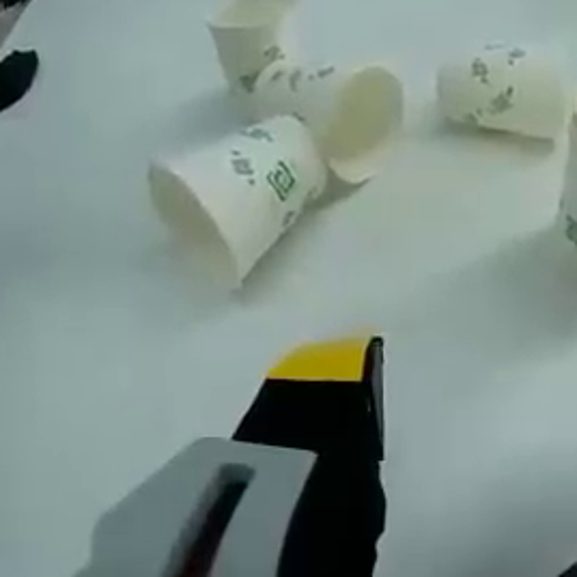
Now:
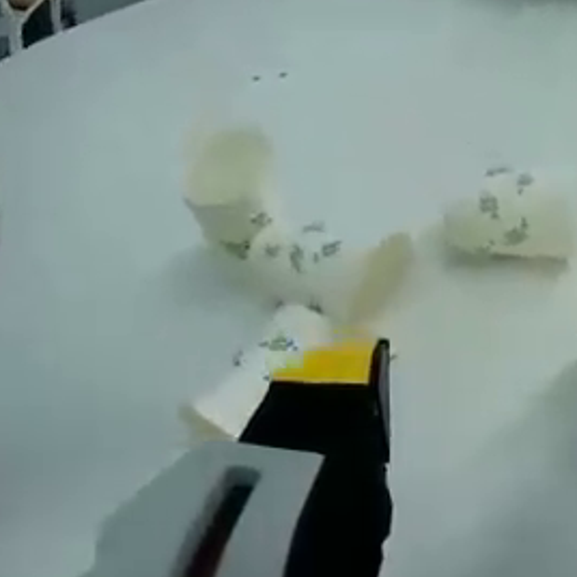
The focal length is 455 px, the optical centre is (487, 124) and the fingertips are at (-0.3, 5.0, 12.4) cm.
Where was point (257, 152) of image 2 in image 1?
[284, 2]
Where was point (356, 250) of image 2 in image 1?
[345, 72]
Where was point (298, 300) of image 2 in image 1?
[286, 111]
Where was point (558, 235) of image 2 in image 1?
[546, 114]
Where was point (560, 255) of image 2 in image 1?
[548, 136]
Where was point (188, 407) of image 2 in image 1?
[158, 165]
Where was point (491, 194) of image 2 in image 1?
[483, 61]
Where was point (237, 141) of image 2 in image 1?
out of view
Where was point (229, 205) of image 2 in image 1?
[246, 30]
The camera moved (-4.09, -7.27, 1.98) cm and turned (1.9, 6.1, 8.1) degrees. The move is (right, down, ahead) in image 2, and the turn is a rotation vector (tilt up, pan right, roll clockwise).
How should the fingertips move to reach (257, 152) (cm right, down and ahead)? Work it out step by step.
In image 1: (284, 2)
Lens distortion: too large to triangulate
Depth by eye ≈ 26.0 cm
Right of the camera ≈ -14.5 cm
Down from the camera ≈ 1.8 cm
From the fingertips = (right, down, depth) - fingertips = (-14.5, 1.8, 26.0) - (-0.3, 5.0, 12.4) = (-14.2, -3.2, 13.6) cm
Would the fingertips close on that exact spot? no
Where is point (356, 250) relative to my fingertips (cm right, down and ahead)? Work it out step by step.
In image 1: (345, 72)
Lens distortion: small
Corrected for the turn = (345, 72) rotated by (-1.9, -6.1, -8.1) degrees = (285, 110)
Parallax in y = 110 - 250 = -140 px
Pixels from centre = 110 - 124 = -14 px
Depth = (focal length × move down - pixels from centre × move ahead) / parallax = (455 × (-7.27) - (-14) × 1.98) / (-140) = (-3307.85 - (-27.72)) / (-140) = -3280.13 / (-140) = 23.4 cm
Right of the camera ≈ -7.1 cm
Down from the camera ≈ 6.9 cm
From the fingertips = (right, down, depth) - fingertips = (-7.1, 6.9, 23.4) - (-0.3, 5.0, 12.4) = (-6.8, 1.9, 11.0) cm
Would the fingertips close on that exact spot? no
